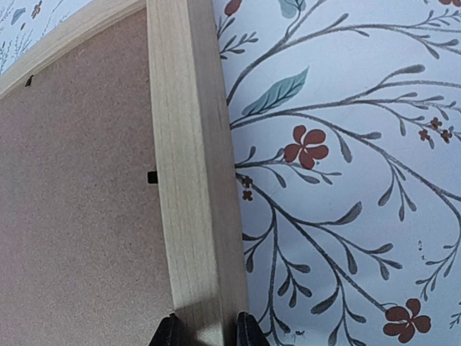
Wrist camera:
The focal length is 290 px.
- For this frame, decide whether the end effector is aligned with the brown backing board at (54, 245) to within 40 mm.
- no
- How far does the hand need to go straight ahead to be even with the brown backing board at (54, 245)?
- 5.8 cm
